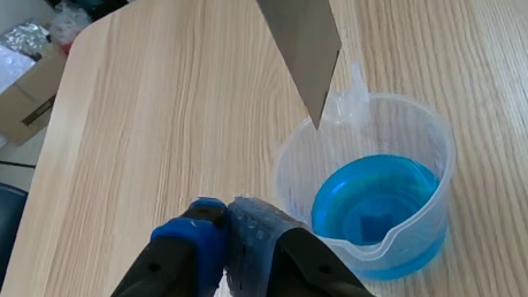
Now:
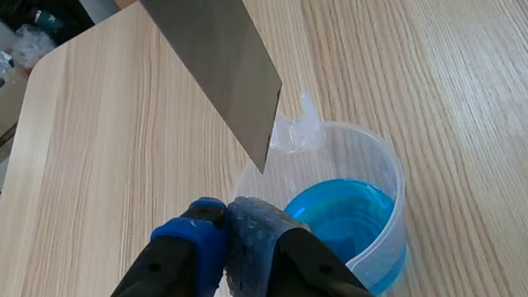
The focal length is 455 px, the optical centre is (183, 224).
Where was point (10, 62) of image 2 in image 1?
[48, 37]
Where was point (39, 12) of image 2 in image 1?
out of view
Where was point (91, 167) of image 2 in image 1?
[129, 137]
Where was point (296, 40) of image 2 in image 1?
[345, 19]
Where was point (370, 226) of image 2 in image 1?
[411, 204]
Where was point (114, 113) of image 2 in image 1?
[154, 85]
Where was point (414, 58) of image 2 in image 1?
[469, 39]
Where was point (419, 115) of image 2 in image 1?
[469, 97]
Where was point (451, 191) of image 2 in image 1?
[498, 175]
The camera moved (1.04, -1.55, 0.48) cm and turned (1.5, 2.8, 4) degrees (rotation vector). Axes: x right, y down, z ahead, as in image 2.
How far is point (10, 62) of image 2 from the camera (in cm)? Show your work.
Same point in image 1: (48, 37)
Lens distortion: small
Without the rotation = (48, 37) rotated by (-1.5, -2.8, -4) degrees = (12, 58)
Shift in y = 58 - 62 = -4 px, too small to triangulate
Depth ≈ 201.9 cm
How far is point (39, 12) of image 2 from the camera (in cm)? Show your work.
Same point in image 1: out of view, so can't triangulate
Depth ≈ 211.4 cm
